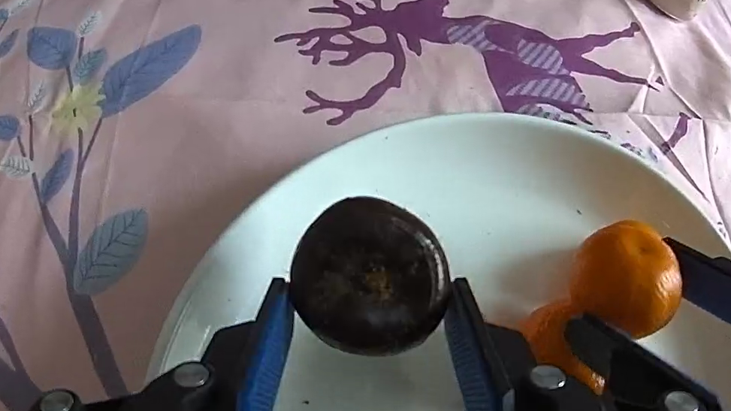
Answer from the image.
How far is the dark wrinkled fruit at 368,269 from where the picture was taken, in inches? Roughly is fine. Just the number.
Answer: 4
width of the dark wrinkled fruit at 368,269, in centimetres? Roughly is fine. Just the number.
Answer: 4
